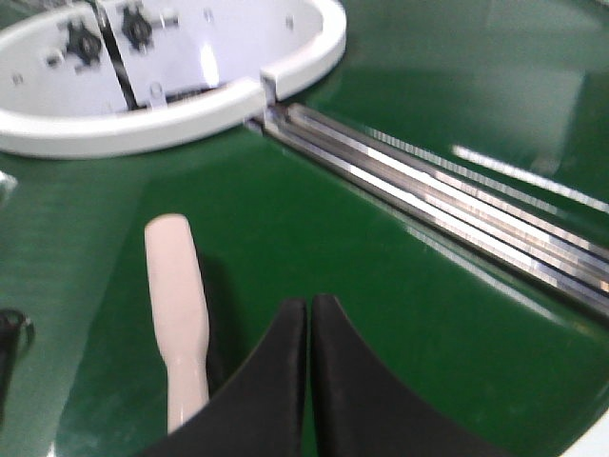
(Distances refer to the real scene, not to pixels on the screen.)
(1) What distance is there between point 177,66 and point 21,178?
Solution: 59.8 cm
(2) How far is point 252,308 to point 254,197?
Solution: 14.8 cm
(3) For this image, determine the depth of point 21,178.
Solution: 56.4 cm
